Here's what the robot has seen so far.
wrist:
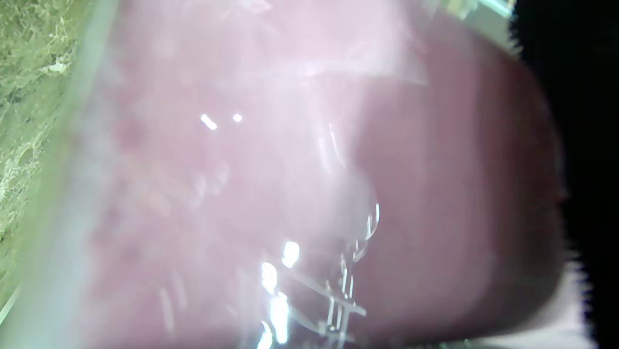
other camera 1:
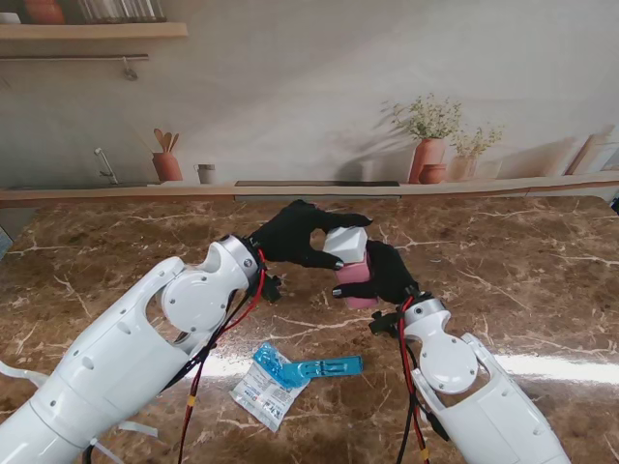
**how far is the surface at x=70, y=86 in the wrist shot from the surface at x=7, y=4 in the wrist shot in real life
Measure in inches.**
It comes to 4.1 inches.

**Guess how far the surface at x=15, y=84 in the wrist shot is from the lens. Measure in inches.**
About 9.5 inches.

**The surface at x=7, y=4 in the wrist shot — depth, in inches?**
I'd say 8.0 inches.

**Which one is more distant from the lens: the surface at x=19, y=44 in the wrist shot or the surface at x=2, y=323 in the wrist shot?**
The farther one is the surface at x=2, y=323 in the wrist shot.

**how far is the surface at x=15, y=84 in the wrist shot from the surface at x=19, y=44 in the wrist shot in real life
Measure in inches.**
Approximately 1.2 inches.

